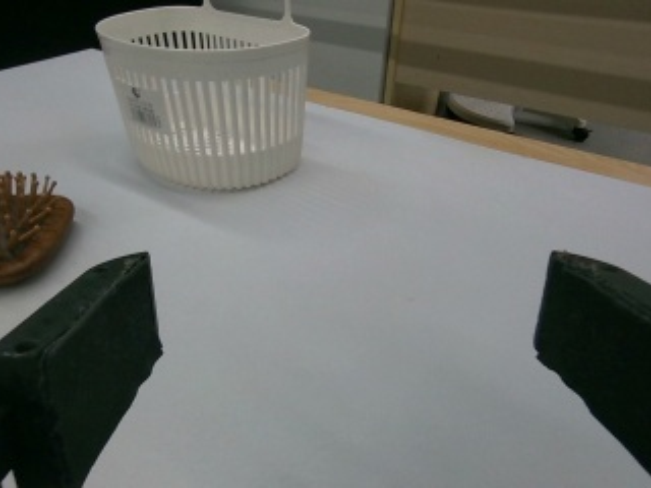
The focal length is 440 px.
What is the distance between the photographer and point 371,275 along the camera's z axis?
0.257 m

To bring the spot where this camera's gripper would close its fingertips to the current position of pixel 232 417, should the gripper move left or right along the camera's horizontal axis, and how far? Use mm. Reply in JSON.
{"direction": "left", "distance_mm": 43}

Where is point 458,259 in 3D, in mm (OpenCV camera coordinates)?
(81, 9, 272)

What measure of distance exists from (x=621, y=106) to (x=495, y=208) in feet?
3.888

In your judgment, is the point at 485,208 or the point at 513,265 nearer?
the point at 513,265

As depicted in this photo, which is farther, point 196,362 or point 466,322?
point 466,322

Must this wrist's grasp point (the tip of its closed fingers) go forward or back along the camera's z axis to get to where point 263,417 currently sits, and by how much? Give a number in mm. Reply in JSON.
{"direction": "forward", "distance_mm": 69}

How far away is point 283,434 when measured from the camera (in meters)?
0.177

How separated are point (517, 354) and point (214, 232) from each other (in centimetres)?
18.7

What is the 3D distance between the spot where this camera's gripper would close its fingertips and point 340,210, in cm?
20.1

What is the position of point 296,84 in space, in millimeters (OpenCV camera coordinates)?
(-21, -111, 305)

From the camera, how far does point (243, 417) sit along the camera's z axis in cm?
18.1

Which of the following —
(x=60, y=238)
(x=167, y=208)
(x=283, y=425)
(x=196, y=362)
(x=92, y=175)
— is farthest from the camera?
(x=92, y=175)

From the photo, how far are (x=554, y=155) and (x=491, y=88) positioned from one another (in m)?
1.041

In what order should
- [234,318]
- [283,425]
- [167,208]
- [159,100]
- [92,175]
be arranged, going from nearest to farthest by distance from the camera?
[283,425] → [234,318] → [159,100] → [167,208] → [92,175]

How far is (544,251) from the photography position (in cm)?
28.1

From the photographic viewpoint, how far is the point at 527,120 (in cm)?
193.2

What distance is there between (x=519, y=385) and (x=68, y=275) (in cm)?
24.2

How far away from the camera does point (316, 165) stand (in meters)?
0.364

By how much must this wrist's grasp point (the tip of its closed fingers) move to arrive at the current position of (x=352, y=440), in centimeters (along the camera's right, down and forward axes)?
(0.6, 7.2, 6.4)

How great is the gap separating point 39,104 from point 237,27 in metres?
0.251

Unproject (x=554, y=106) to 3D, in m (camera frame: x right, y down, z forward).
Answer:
(0.666, -0.401, 1.309)

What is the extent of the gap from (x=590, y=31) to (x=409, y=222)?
1.194 m

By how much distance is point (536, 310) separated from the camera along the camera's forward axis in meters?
0.239

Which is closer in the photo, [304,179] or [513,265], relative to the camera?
[513,265]

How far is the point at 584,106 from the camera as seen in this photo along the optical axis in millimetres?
1268

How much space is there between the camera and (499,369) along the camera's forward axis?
20.8 centimetres
